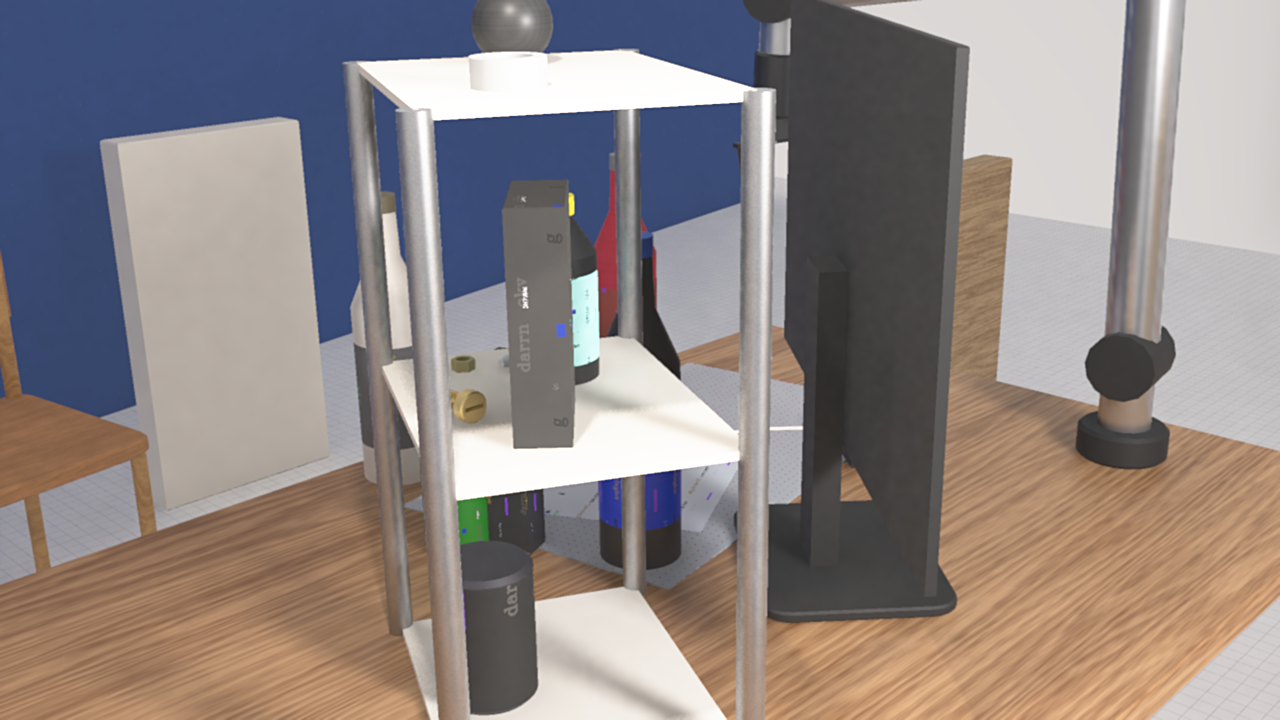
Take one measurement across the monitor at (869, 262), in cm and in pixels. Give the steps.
Real size ~ 48.7 cm
Edge pixels: (861, 619), (875, 16)
Size in the image = sqrt((875 - 861)**2 + (619 - 16)**2) = 603 px
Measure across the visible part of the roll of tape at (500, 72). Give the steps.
Real size ~ 4.6 cm
Edge pixels: (469, 72), (546, 72)
Size in the image = 546 - 469 = 77 px
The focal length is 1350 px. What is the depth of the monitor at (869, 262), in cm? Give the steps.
Depth = focal length * real size / size in the image = 1350 * 48.7 / 603 = 109.0 cm
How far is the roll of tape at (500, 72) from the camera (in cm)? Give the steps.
Depth = focal length * real size / size in the image = 1350 * 4.6 / 77 = 80.6 cm
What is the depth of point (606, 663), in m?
1.064
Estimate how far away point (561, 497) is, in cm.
137.6
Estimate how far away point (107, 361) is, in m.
3.754
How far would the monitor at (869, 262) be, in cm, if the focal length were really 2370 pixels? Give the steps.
Depth = focal length * real size / size in the image = 2370 * 48.7 / 603 = 191.4 cm
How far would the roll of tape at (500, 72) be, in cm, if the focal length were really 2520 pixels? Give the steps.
Depth = focal length * real size / size in the image = 2520 * 4.6 / 77 = 150.5 cm
